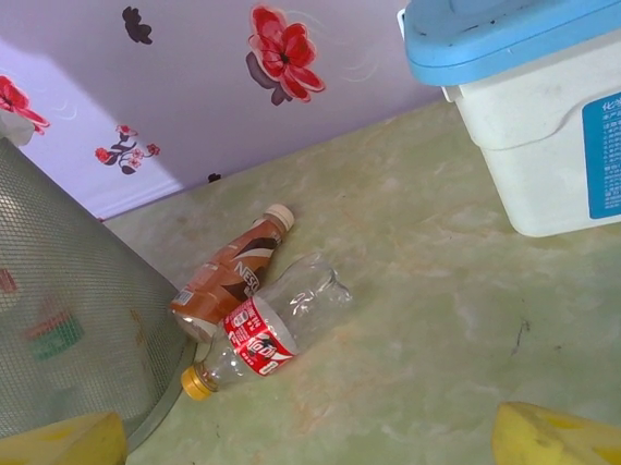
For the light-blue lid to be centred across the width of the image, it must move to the left.
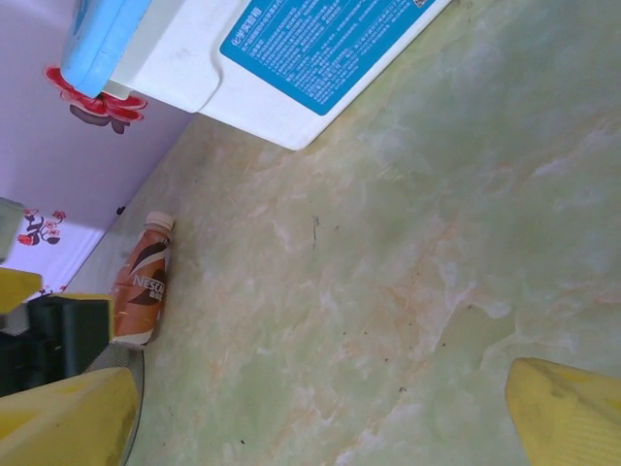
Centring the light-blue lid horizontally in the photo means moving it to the right.
